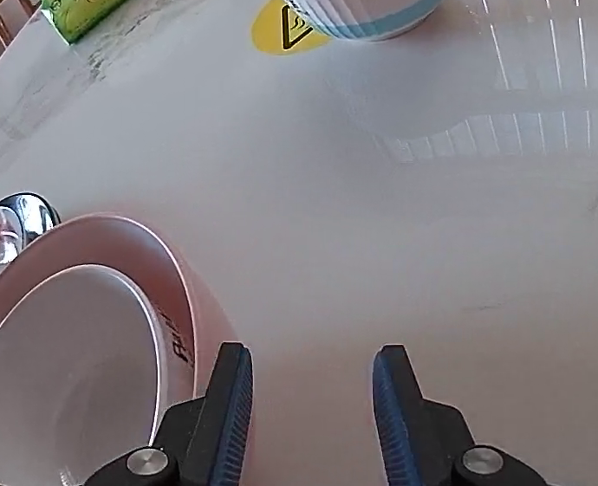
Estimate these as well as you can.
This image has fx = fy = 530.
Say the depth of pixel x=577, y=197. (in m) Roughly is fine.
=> 0.20
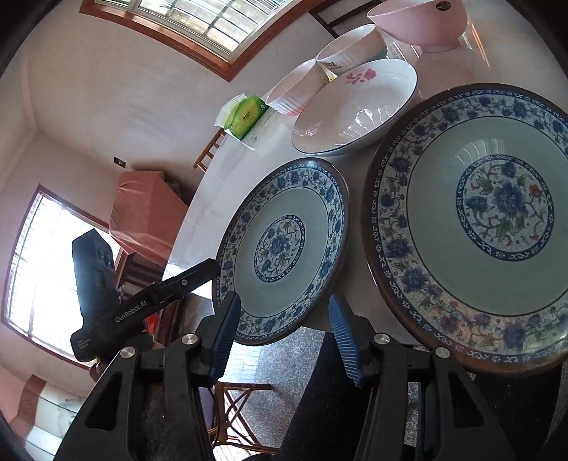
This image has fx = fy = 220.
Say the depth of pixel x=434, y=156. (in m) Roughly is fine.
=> 0.12
